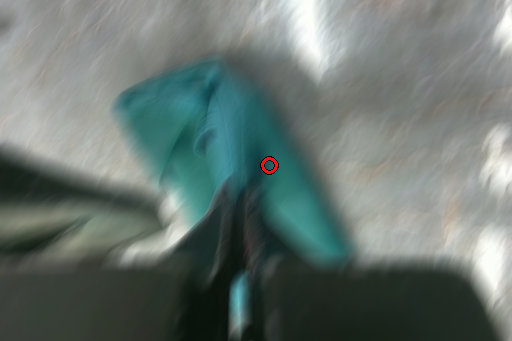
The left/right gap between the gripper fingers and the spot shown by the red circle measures 0.6 inches right.
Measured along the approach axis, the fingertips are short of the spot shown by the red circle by 1.1 inches.
